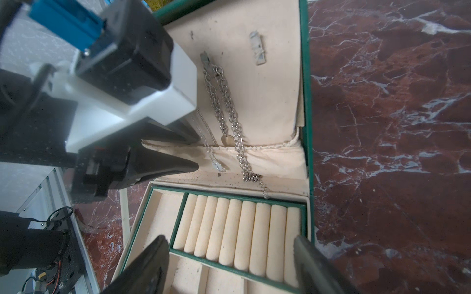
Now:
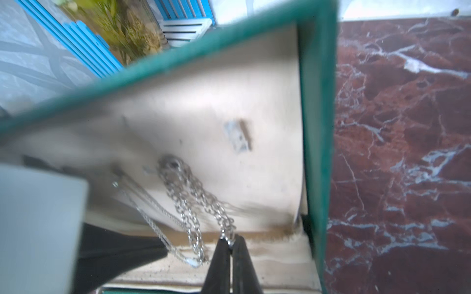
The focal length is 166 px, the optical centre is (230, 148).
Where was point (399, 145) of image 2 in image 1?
[403, 96]
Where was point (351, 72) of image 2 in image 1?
[369, 38]
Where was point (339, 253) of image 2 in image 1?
[333, 177]
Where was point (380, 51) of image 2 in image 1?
[400, 18]
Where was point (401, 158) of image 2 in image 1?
[402, 106]
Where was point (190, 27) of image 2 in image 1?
hidden
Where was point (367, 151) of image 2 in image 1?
[371, 102]
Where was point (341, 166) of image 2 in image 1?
[346, 114]
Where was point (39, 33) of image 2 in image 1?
hidden
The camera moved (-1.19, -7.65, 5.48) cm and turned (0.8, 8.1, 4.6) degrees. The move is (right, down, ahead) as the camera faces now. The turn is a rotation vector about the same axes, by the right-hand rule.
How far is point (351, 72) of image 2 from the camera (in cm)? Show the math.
Match in image 1: (369, 38)
Lens distortion: small, but non-square pixels can throw off triangulation
Depth ≈ 26.5 cm
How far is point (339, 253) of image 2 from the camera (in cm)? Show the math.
Match in image 1: (333, 177)
Lens distortion: small, but non-square pixels can throw off triangulation
Depth ≈ 17.7 cm
